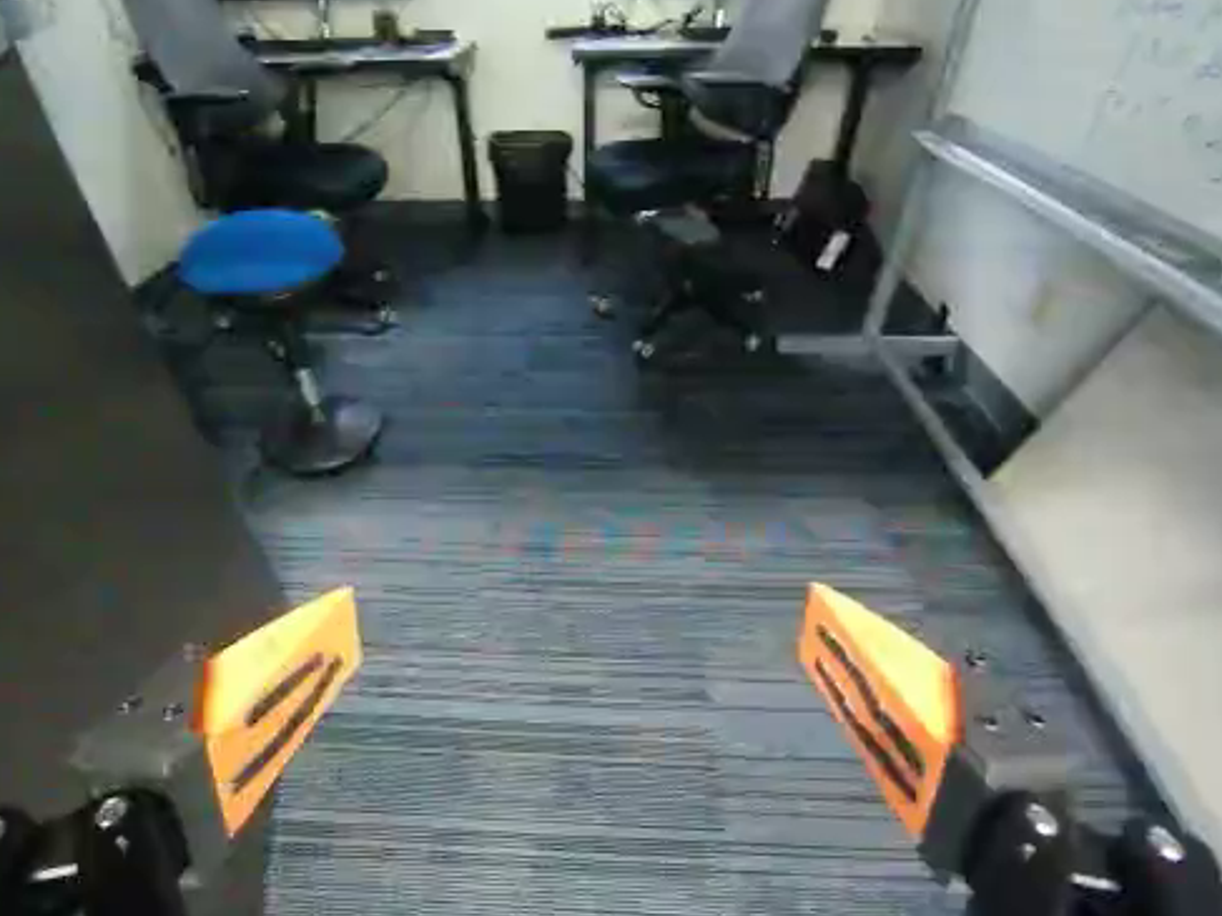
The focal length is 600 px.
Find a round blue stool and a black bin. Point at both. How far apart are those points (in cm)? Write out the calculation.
Round blue stool: pixel (252, 264), depth ~ 118.6 cm
Black bin: pixel (530, 159), depth ~ 256.5 cm
Offset in the image plane ~ 103.5 cm
Depth offset = 256.5 - 118.6 = 137.9 cm
Distance = sqrt(offset in the image plane**2 + depth offset**2) = sqrt(103.5**2 + 137.9**2) = 172.4 cm
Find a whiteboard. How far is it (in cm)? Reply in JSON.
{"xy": [1160, 21], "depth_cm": 82.8}
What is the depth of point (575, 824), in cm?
90.4
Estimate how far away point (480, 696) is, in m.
1.061
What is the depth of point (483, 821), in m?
0.909
